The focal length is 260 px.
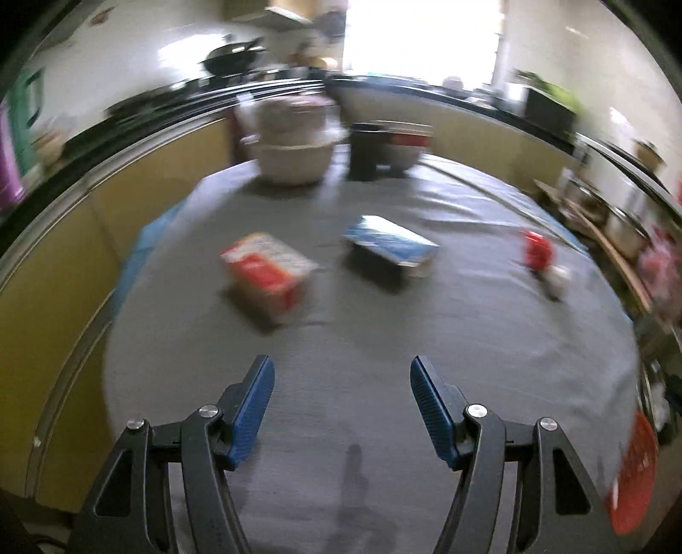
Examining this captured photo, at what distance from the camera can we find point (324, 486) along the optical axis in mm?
145

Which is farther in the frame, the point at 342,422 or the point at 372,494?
the point at 342,422

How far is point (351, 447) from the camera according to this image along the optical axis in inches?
6.56

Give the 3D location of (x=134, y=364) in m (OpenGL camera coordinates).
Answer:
(-0.196, -0.068, -0.186)

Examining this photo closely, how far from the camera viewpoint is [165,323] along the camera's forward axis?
22.2 centimetres

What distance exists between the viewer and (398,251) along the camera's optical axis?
262mm

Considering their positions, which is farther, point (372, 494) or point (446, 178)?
point (446, 178)

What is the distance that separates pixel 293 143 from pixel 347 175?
14.1 cm

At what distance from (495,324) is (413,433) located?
15.5 centimetres

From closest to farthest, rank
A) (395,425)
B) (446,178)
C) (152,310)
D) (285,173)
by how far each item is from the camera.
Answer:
(395,425), (152,310), (285,173), (446,178)

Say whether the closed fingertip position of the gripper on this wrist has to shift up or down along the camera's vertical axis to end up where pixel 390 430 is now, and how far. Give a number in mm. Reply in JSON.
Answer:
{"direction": "down", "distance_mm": 70}

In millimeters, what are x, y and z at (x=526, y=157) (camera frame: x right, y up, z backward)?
(1132, 820, -1126)

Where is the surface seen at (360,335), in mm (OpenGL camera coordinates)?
(19, -39, -234)

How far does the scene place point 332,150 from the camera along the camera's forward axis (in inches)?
15.61

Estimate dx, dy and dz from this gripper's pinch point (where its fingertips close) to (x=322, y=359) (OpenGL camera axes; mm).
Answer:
(-14, -21, -85)

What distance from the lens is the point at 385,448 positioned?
0.166 m

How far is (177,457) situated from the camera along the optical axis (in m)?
0.060

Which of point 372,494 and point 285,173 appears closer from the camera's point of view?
point 372,494

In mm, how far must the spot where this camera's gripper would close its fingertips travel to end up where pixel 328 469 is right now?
93

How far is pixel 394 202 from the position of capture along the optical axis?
407 mm

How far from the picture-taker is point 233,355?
0.210m

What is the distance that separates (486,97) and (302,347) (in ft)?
6.406

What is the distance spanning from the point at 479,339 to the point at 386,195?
0.955ft

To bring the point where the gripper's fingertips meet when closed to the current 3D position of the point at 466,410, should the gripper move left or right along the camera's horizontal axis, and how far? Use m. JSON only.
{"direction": "right", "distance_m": 0.043}

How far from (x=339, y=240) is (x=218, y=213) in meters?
0.196

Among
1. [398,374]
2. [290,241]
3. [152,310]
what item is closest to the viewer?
[398,374]
